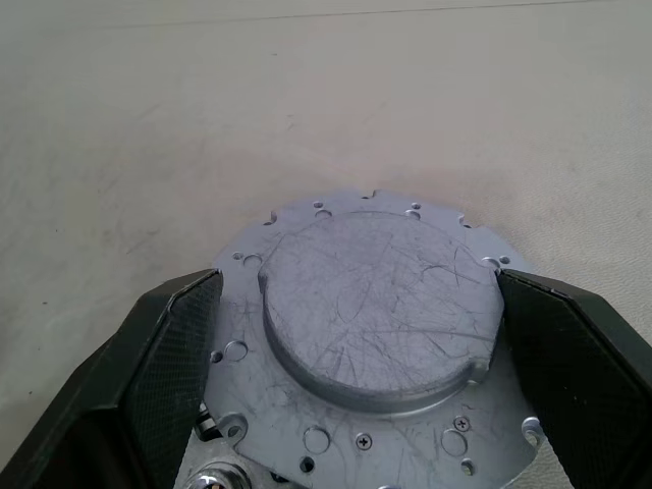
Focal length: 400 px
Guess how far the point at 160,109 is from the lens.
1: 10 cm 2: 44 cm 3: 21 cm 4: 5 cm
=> 3
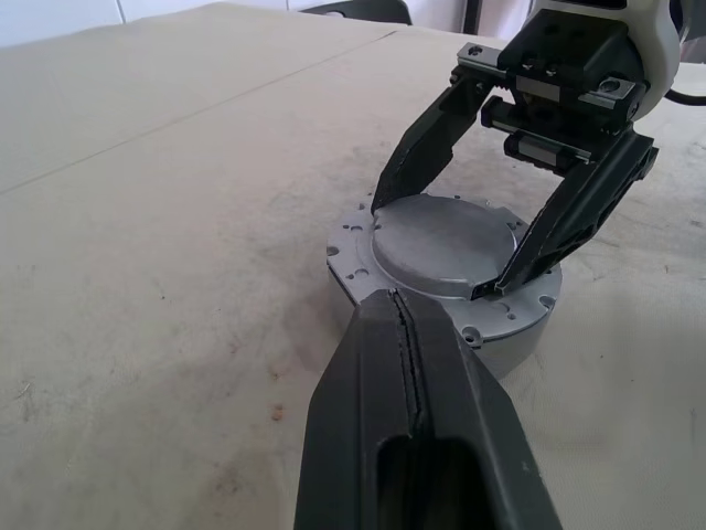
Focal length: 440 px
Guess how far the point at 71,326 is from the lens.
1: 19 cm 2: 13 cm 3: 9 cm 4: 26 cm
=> 1
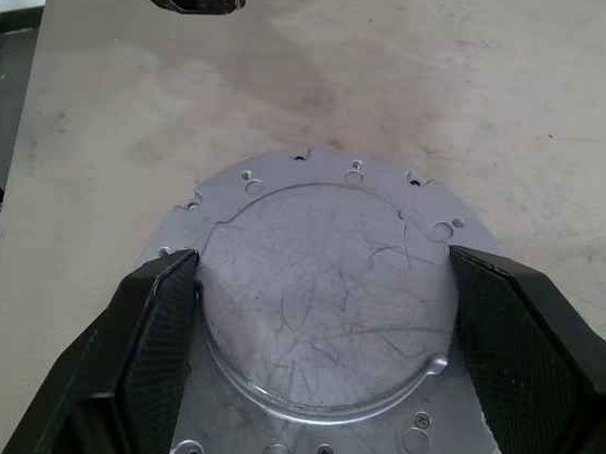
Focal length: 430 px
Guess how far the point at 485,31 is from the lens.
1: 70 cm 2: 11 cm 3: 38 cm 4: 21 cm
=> 4
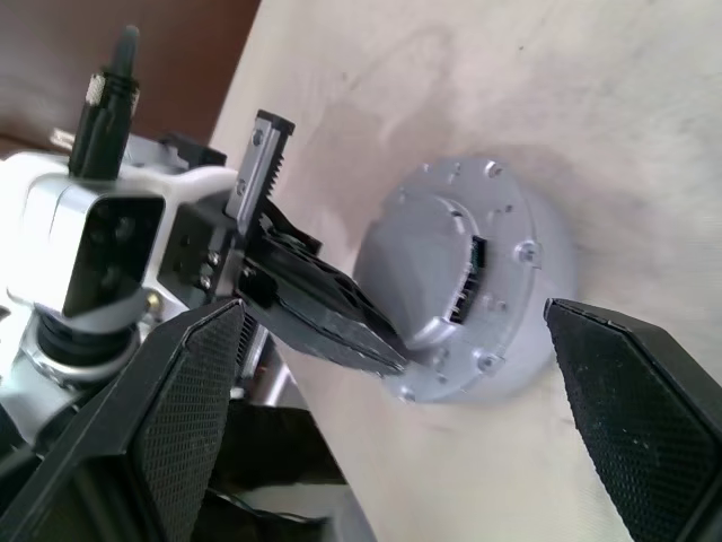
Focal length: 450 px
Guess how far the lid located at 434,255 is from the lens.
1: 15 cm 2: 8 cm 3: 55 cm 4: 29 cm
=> 1
